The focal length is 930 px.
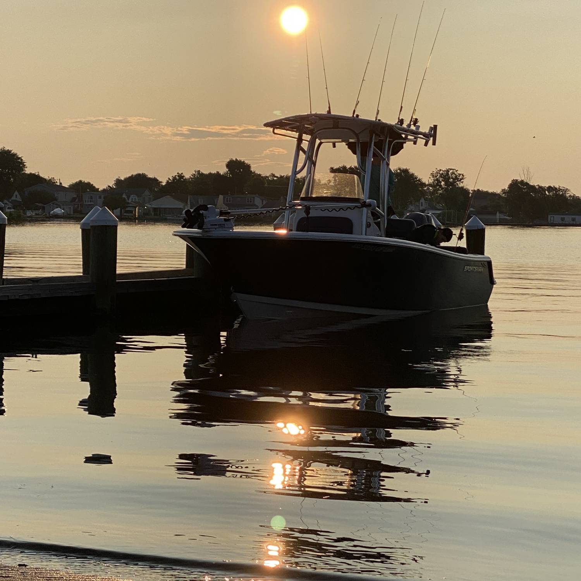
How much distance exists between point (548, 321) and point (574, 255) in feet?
123

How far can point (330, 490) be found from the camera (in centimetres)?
579

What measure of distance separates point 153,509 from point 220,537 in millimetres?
656

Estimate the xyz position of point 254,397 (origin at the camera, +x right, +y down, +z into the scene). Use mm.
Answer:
(-365, 1080, 9359)

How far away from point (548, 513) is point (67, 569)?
290 centimetres

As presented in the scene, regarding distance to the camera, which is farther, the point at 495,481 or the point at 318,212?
the point at 318,212

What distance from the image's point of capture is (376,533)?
196 inches

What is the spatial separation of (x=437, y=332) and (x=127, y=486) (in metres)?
10.6

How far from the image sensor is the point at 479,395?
9750 mm

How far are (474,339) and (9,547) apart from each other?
1162 centimetres

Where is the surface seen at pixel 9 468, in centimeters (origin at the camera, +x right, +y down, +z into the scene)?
(-187, 119, 617)

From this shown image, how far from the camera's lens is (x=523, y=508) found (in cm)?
558

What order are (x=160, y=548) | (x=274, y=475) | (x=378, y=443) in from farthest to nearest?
(x=378, y=443) > (x=274, y=475) > (x=160, y=548)

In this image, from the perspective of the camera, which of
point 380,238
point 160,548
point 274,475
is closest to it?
point 160,548

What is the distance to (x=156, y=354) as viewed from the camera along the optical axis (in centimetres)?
1274

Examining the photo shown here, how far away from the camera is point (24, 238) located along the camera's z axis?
208 ft

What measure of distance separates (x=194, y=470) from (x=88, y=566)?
211 cm

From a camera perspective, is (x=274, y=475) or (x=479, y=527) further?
(x=274, y=475)

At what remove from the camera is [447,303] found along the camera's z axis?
1833 cm

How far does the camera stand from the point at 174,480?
598 centimetres

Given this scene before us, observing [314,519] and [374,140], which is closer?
[314,519]

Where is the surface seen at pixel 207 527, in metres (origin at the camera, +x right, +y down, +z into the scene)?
(-0.44, 1.27, 4.95)

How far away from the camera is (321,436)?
748cm
